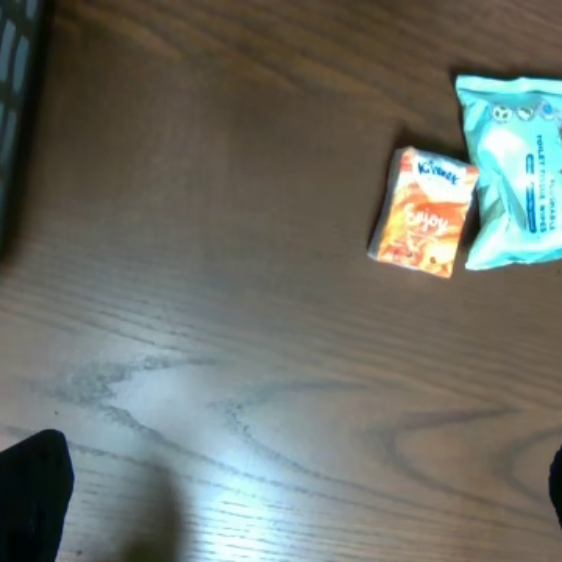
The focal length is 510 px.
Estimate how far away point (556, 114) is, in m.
0.316
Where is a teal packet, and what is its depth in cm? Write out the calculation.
Position in the image: (517, 110)
Edges: (520, 78), (522, 262)
Apparent span = sqrt((522 - 520)^2 + (262 - 78)^2) = 184 px
Real span: about 11.8 cm
Depth = focal length * real span / apparent span = 510 * 11.8 / 184 = 32.7 cm
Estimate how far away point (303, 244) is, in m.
0.334
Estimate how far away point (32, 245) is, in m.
0.308
